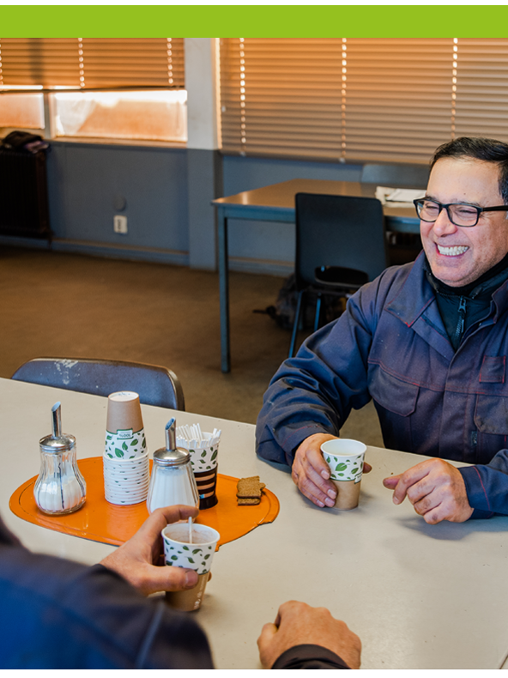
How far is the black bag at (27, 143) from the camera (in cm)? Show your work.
Endpoints: (2, 139), (49, 145)
Actual size ≈ 35.3 cm
Size in pixels = sqrt((49 - 2)^2 + (145 - 139)^2) = 47 px
Focal length ≈ 910 px
Depth = focal length * actual size / size in pixels = 910 * 35.3 / 47 = 683.5 cm
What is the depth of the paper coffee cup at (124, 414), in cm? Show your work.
Endpoints: (124, 391), (124, 430)
Actual size ≈ 6.5 cm
Size in pixels = 430 - 391 = 39 px
Depth = focal length * actual size / size in pixels = 910 * 6.5 / 39 = 151.7 cm
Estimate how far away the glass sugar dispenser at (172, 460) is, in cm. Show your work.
Endpoints: (171, 418), (183, 504)
Actual size ≈ 13.9 cm
Size in pixels = sqrt((183 - 171)^2 + (504 - 418)^2) = 87 px
Depth = focal length * actual size / size in pixels = 910 * 13.9 / 87 = 145.4 cm
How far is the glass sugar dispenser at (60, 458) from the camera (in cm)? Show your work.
Endpoints: (59, 402), (58, 515)
Actual size ≈ 18.6 cm
Size in pixels = sqrt((59 - 58)^2 + (515 - 402)^2) = 113 px
Depth = focal length * actual size / size in pixels = 910 * 18.6 / 113 = 149.8 cm
